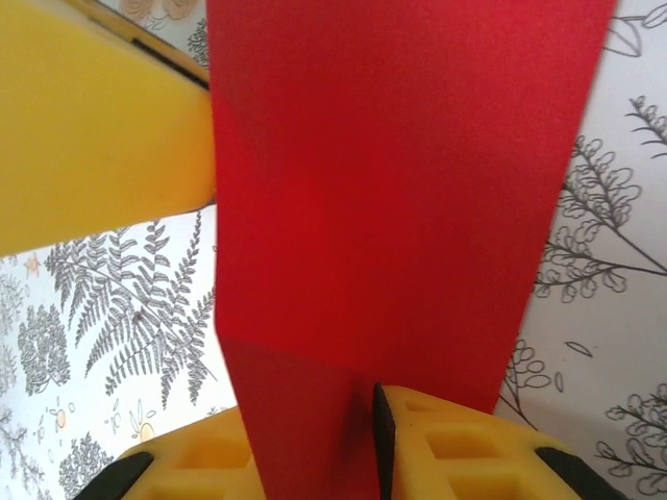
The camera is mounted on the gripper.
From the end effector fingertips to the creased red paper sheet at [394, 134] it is 6.2 centimeters.
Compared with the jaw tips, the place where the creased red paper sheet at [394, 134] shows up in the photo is higher.
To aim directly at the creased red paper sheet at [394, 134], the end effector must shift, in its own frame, up.
